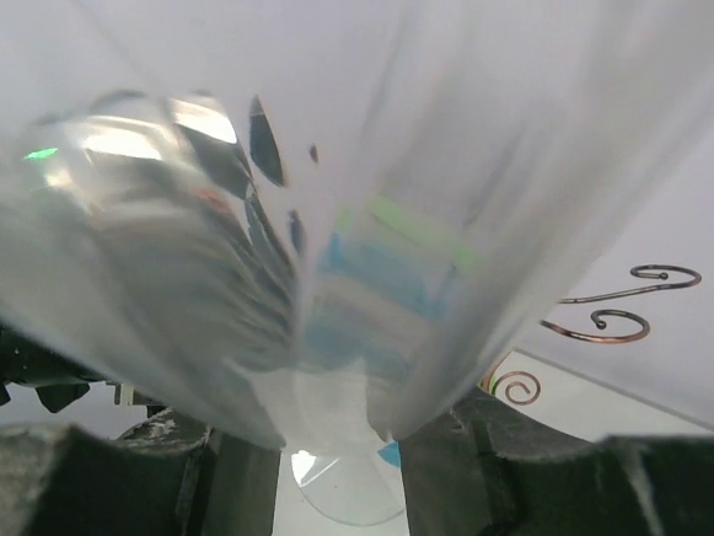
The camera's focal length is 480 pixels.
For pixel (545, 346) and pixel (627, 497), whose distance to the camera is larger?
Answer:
Farther: pixel (545, 346)
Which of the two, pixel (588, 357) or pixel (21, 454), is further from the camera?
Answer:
Pixel (588, 357) is the more distant one.
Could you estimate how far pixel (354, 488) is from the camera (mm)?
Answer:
It's 647 mm away.
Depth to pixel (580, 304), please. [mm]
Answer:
Somewhere near 838 mm.
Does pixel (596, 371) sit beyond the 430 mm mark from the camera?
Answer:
yep
